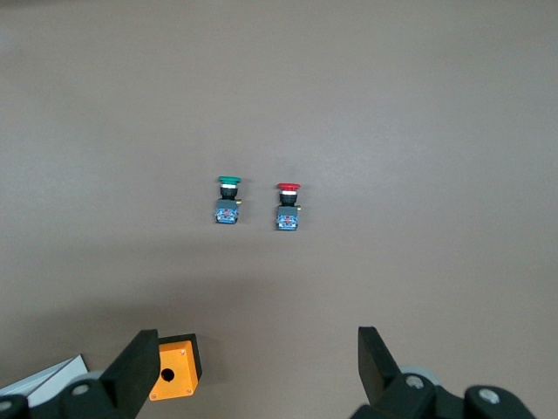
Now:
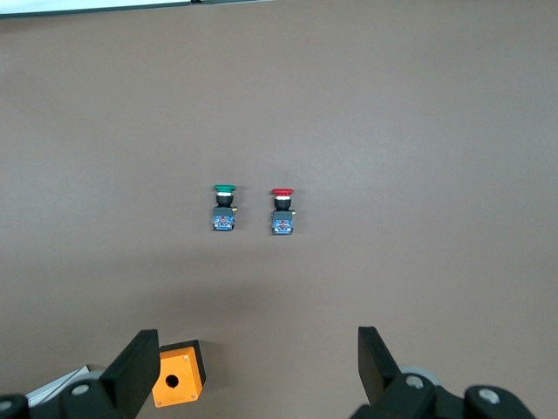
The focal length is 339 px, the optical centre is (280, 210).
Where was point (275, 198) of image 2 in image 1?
[281, 193]
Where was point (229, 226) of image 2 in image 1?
[232, 219]
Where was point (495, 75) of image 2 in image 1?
[512, 76]
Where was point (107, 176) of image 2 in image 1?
[109, 162]
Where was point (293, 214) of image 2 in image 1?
[298, 210]
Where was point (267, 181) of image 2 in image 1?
[273, 174]
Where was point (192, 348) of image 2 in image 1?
[189, 342]
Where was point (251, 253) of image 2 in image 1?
[254, 248]
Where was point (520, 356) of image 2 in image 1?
[521, 363]
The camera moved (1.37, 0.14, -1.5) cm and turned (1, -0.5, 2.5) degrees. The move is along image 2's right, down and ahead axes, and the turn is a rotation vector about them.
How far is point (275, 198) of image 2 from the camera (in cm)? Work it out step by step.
Match in image 1: (281, 193)
Lens distortion: small
Without the rotation = (281, 193) rotated by (-1, 0.5, -2.5) degrees = (283, 199)
Disparity in x = 283 - 275 = 8 px, too small to triangulate
Depth by eye ≈ 57.8 cm
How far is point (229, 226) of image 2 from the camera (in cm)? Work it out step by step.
Match in image 1: (232, 219)
Lens distortion: small
Without the rotation = (232, 219) rotated by (-1, 0.5, -2.5) degrees = (236, 227)
Disparity in x = 236 - 229 = 7 px, too small to triangulate
Depth by eye ≈ 58.2 cm
